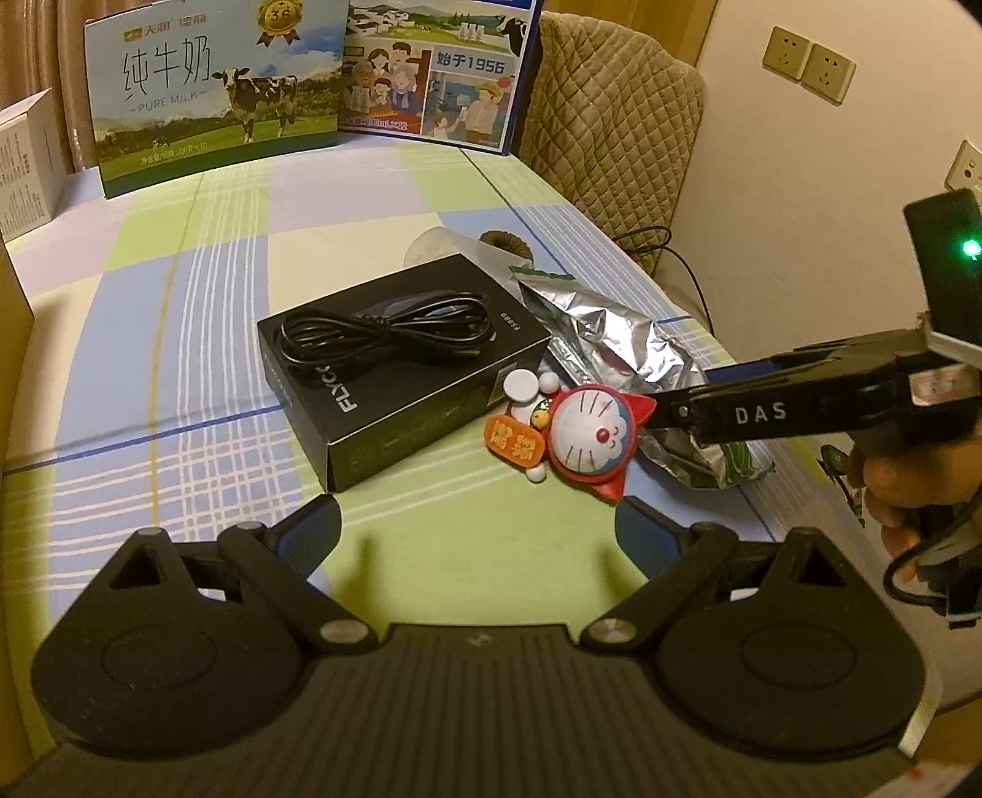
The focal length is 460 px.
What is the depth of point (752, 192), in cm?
67.0
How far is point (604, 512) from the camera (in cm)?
21.6
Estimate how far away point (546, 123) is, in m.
0.586
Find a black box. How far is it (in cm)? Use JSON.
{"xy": [359, 422], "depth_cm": 17.6}
